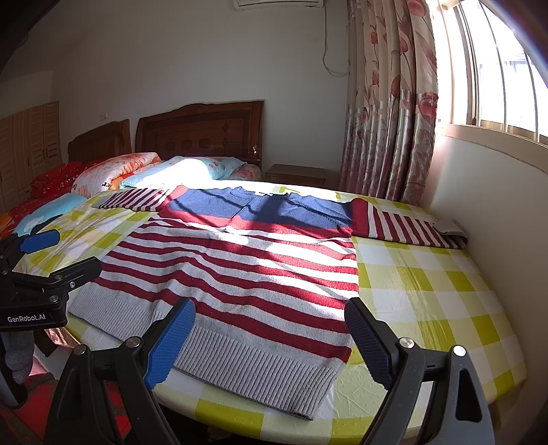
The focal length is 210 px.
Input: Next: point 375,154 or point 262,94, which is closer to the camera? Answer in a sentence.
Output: Of point 375,154 and point 262,94, the camera is closer to point 375,154.
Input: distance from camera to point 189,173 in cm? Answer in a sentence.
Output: The distance between the lens and point 189,173 is 105.2cm.
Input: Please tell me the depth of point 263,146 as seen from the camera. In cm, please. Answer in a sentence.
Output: Point 263,146 sits 173.7cm from the camera.
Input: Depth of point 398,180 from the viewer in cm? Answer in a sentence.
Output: The estimated depth of point 398,180 from the camera is 54.9cm.
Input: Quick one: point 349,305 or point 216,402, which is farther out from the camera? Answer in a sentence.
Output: In this photo, of point 216,402 and point 349,305, the more distant one is point 216,402.
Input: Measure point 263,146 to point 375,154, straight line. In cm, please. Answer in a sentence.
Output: Point 263,146 and point 375,154 are 113.1cm apart.
